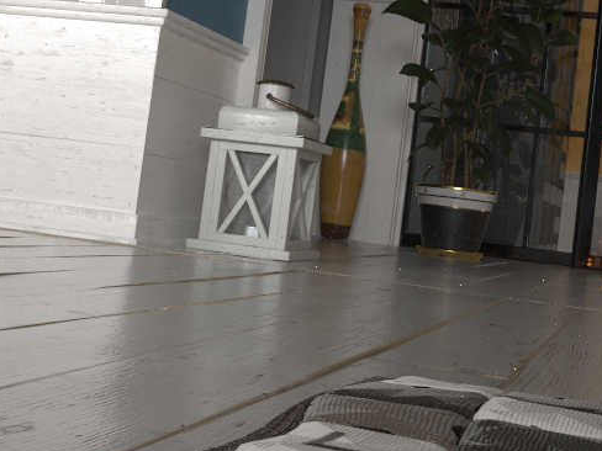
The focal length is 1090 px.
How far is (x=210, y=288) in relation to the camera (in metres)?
1.82

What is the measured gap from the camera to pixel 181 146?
9.75 feet

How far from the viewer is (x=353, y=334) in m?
1.37

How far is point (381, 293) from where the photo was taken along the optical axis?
6.97 feet

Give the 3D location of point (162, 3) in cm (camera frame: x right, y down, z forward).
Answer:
(-35, -56, 273)

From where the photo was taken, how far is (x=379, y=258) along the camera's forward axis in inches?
147

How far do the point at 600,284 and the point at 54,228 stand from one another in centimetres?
187

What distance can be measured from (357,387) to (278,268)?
1675mm

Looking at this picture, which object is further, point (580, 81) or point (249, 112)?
point (580, 81)

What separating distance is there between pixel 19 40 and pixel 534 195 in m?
3.00

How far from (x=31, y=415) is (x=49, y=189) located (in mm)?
2154

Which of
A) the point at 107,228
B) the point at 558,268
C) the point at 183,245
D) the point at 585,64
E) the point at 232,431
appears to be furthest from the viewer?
the point at 585,64

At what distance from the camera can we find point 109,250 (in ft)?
8.12

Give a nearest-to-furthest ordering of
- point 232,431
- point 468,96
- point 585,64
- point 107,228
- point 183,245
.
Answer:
point 232,431
point 107,228
point 183,245
point 468,96
point 585,64

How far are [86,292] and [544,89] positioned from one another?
4.01m

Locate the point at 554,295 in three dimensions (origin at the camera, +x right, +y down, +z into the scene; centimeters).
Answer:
(64, 18, 274)

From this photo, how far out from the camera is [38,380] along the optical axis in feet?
2.83

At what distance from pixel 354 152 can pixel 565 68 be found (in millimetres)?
1118

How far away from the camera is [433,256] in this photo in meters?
4.38

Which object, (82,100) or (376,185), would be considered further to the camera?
(376,185)

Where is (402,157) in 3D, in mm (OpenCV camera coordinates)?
(499, -335, 5321)

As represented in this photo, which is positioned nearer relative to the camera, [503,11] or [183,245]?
[183,245]

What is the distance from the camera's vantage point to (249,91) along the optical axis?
3277 millimetres
